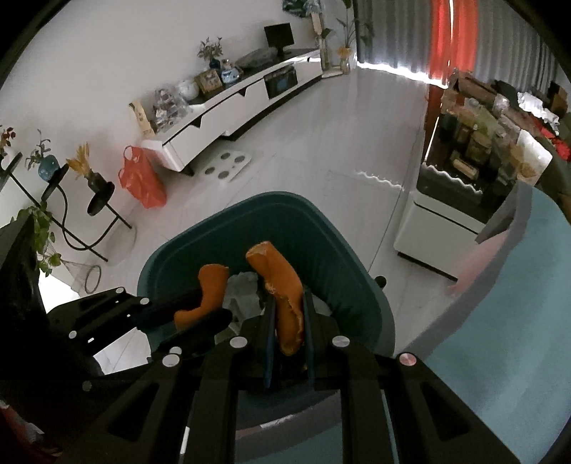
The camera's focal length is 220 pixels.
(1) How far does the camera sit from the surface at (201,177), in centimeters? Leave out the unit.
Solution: 134.8
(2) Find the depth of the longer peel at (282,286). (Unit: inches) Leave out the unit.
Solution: 4.5
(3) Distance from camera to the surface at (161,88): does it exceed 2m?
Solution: No.
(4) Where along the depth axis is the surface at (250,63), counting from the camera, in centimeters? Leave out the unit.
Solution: 141.2
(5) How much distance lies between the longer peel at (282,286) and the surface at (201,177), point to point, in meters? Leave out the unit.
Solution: 1.451
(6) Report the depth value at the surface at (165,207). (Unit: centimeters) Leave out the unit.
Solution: 125.2
